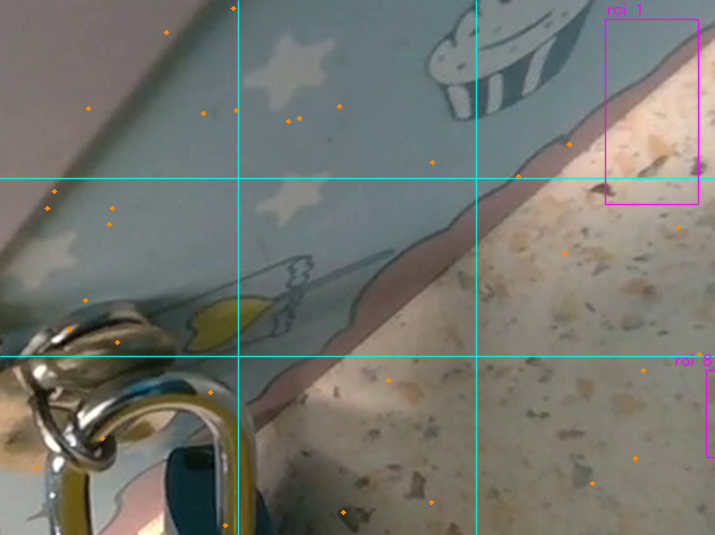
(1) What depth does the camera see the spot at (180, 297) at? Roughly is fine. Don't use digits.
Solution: Seventy-nine millimetres.
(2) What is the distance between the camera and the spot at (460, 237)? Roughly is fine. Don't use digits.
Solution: One hundred one millimetres.
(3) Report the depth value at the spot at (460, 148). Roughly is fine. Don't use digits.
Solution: Eighty-six millimetres.
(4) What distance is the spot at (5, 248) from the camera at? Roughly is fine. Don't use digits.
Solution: Sixty-one millimetres.
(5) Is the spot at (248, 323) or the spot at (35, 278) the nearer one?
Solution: The spot at (35, 278).
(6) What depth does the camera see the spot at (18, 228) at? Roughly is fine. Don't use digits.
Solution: Fifty-nine millimetres.
